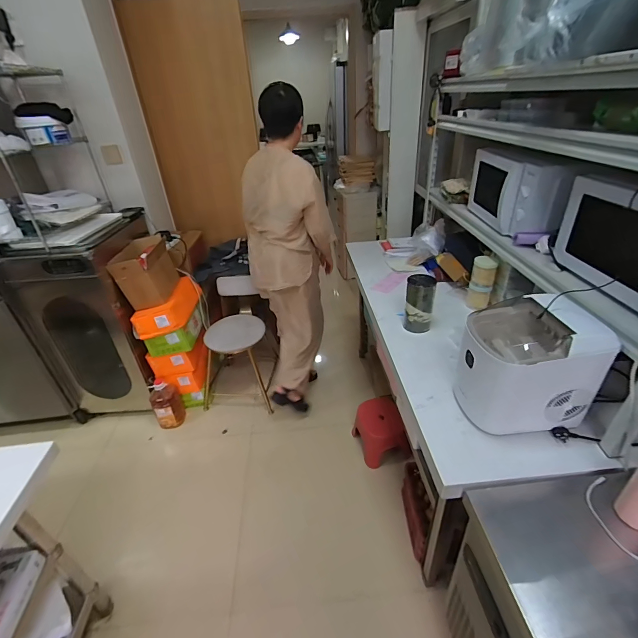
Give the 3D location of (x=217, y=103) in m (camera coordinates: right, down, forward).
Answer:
(-0.630, -1.343, 2.169)

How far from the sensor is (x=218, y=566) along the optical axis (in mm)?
2231

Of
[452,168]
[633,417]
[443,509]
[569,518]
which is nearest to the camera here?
[569,518]

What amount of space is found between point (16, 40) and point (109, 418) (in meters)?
2.075

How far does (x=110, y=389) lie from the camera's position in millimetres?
2212

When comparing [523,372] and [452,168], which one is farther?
[452,168]

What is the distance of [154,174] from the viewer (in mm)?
2535

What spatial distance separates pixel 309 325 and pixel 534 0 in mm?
1500

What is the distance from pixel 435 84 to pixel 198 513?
2961mm

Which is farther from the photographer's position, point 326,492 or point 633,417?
point 326,492

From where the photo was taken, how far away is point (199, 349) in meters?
2.097

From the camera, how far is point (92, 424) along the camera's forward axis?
219.0cm

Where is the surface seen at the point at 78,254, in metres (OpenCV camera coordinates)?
(-1.109, -0.296, 1.604)

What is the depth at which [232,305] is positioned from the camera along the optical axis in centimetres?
231.0

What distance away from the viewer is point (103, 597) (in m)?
1.300

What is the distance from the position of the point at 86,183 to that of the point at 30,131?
356 mm

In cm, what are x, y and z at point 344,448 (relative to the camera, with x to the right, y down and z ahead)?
(13.7, 69.8, 187.5)

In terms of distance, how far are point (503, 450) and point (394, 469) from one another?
92.4cm

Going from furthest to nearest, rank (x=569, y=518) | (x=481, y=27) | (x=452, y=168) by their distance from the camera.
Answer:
(x=452, y=168) → (x=481, y=27) → (x=569, y=518)

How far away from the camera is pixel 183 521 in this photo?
2.276 m

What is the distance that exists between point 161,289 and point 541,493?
1801 millimetres

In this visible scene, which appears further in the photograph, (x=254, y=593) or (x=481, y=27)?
(x=481, y=27)

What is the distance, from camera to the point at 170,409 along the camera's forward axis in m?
2.032
